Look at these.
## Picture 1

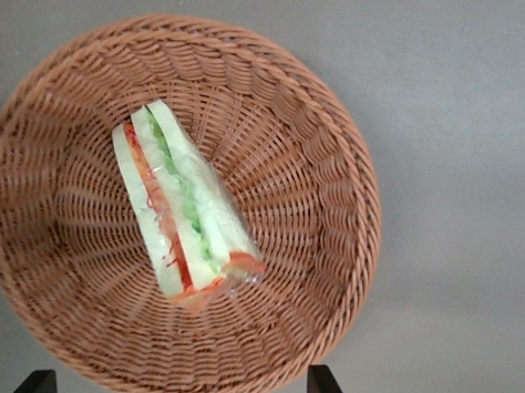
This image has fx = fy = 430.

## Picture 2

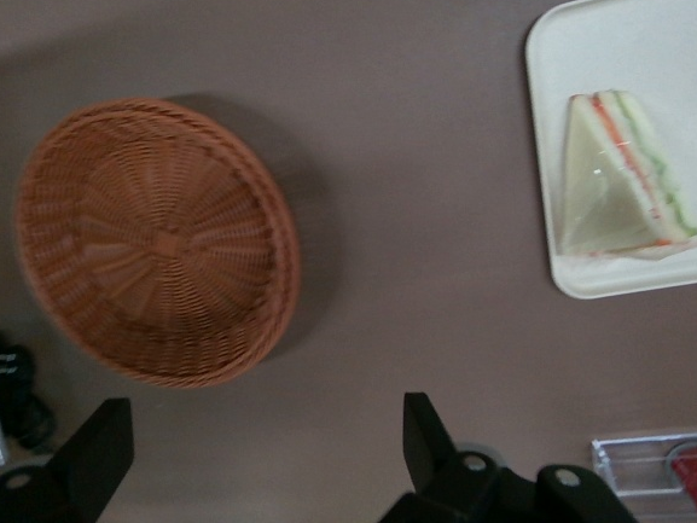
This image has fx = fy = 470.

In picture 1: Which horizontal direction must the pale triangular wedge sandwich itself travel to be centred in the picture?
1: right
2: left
1
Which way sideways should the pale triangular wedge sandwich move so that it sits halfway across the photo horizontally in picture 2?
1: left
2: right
1
